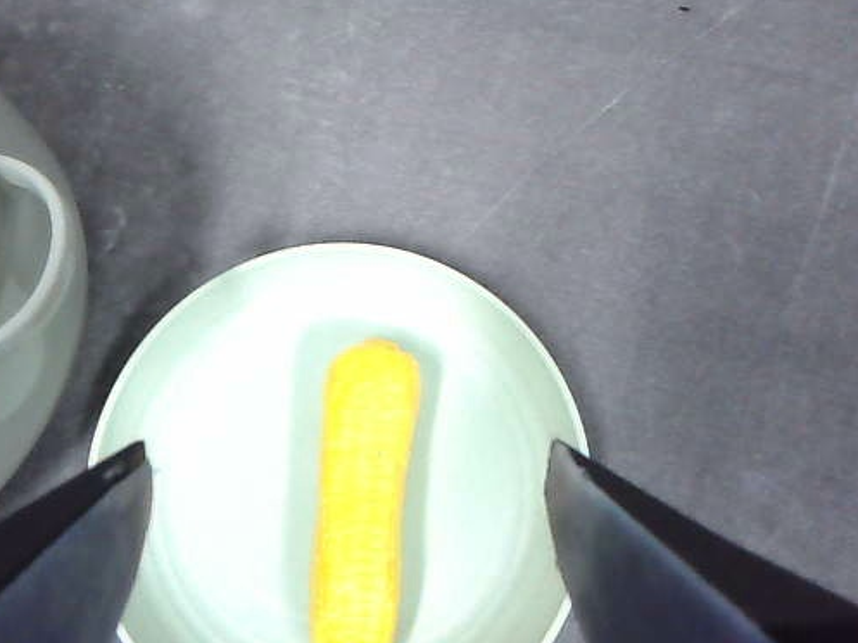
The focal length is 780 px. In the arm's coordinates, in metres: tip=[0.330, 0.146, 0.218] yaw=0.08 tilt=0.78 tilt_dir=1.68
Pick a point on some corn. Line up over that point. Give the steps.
Corn: at (365, 521)
Going straight down, the gripper lands at: (358, 558)
Error right in the image ≈ 0.003 m
Error up in the image ≈ 0.013 m
Image right, in the arm's axes = (cos(yaw), sin(yaw)) = (cos(0.08), sin(0.08)) = (0.997, 0.080)
Image up, in the arm's axes = (-sin(yaw), cos(yaw)) = (-0.080, 0.997)
Move = error right × image right + error up × image up = 0.003 × (0.997, 0.080) + 0.013 × (-0.080, 0.997) = (0.002, 0.013) m
Target = tip + move = (0.330, 0.146) + (0.002, 0.013) = (0.332, 0.159) m
Length of the move = √(0.002² + 0.013²) = 0.013 m
Lined up to begin with (within 0.02 m)? 0.013 < 0.02, so yes
